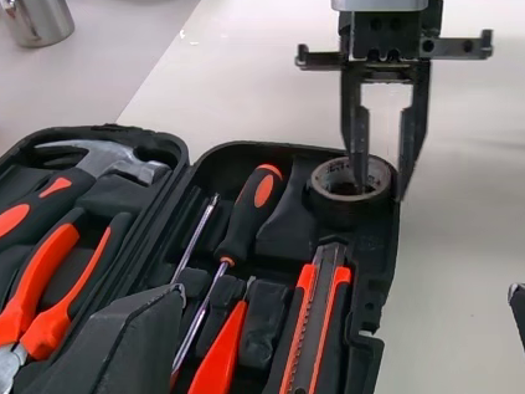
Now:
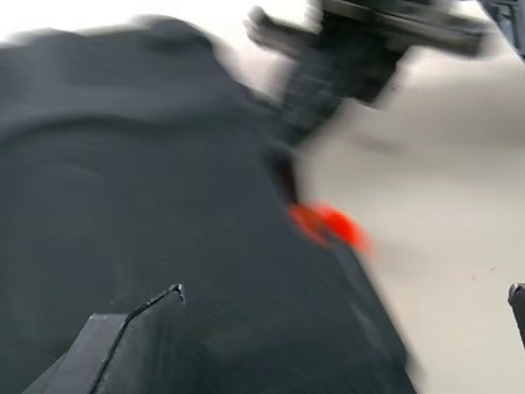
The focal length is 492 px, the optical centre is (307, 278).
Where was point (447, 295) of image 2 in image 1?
[412, 325]
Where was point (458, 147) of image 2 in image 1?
[478, 209]
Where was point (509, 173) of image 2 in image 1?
[514, 236]
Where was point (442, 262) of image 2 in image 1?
[420, 301]
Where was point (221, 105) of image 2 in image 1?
[294, 168]
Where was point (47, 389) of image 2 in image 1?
on the gripper
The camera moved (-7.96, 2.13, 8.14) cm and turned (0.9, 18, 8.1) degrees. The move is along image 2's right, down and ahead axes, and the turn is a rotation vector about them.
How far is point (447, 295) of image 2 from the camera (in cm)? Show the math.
In image 1: (412, 325)
Lens distortion: small
Without the rotation = (412, 325) rotated by (-0.9, -18, -8.1) degrees = (262, 328)
Parallax in x = 262 - 447 = -185 px
Pixels from centre = 262 - 307 = -45 px
Depth = (focal length * move right - pixels from centre * move ahead) / parallax = (492 * (-7.96) - (-45) * 8.14) / (-185) = (-3916.32 - (-366.3)) / (-185) = -3550.02 / (-185) = 19.2 cm
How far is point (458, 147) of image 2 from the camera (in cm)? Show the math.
In image 1: (478, 209)
Lens distortion: small
Without the rotation = (478, 209) rotated by (-0.9, -18, -8.1) degrees = (307, 209)
Parallax in x = 307 - 458 = -151 px
Pixels from centre = 307 - 307 = 0 px
Depth = (focal length * move right - pixels from centre * move ahead) / parallax = (492 * (-7.96) - 0 * 8.14) / (-151) = (-3916.32 - 0) / (-151) = -3916.32 / (-151) = 25.9 cm
